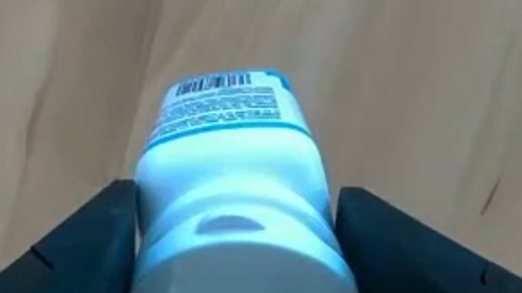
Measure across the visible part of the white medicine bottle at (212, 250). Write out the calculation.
Physical size ~ 3.2 cm
Opposite edges: (137, 250), (341, 250)
Size in the image = 341 - 137 = 204 px
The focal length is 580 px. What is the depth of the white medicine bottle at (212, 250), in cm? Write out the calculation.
Depth = focal length * physical size / size in the image = 580 * 3.2 / 204 = 9.1 cm
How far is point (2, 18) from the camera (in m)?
0.330
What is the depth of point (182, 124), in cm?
11.9
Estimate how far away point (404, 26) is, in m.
0.300
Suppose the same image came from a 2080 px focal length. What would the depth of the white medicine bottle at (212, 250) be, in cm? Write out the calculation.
Depth = focal length * physical size / size in the image = 2080 * 3.2 / 204 = 32.6 cm
